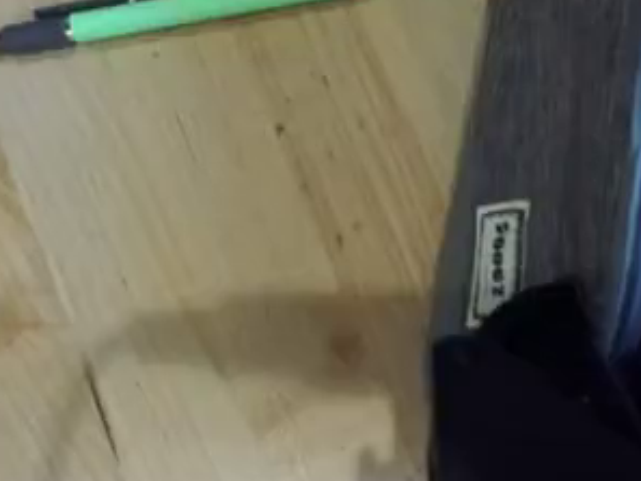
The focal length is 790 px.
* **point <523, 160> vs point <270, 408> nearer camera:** point <523, 160>
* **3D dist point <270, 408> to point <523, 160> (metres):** 0.126
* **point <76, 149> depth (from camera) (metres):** 0.297
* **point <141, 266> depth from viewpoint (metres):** 0.286
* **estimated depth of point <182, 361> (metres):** 0.277
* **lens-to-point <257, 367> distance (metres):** 0.273
